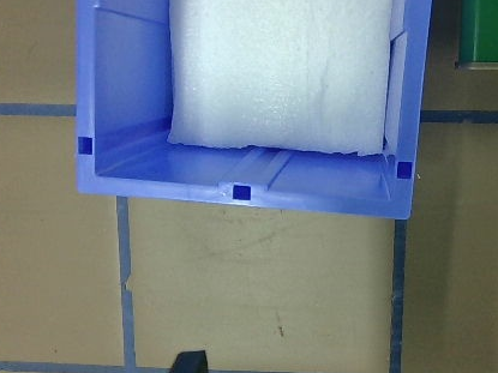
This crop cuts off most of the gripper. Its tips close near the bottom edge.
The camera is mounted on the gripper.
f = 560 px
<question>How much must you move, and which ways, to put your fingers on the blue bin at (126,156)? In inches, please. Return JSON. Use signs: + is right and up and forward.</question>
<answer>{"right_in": -5.8, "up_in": 1.5, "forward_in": 8.3}</answer>
